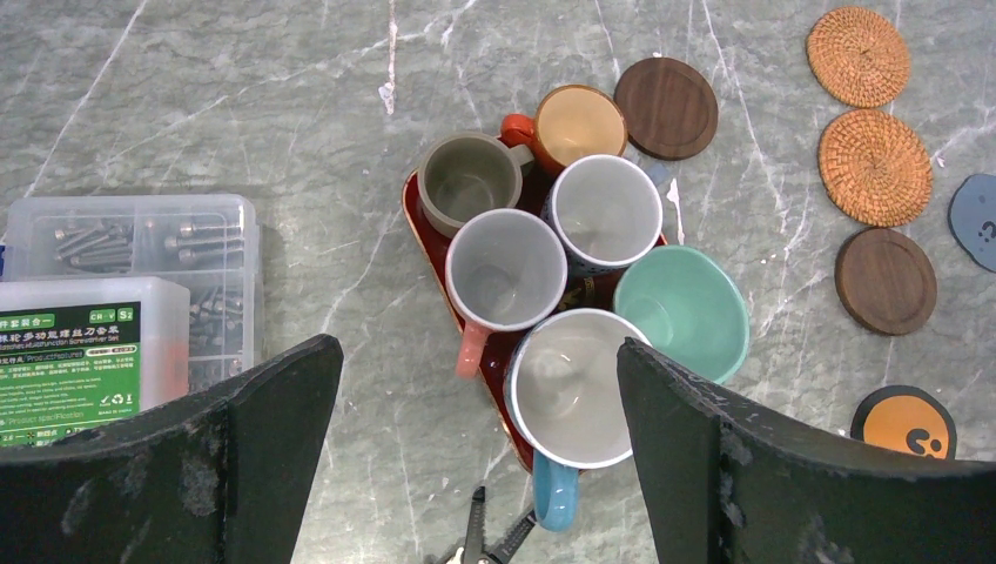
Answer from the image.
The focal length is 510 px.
The fingertips lie closer to one of the red tray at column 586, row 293 and the dark brown coaster at column 665, row 96: the red tray.
For the fingers to line up with the black orange-faced coaster at column 903, row 423, the hand should shift 32.9 centimeters right.
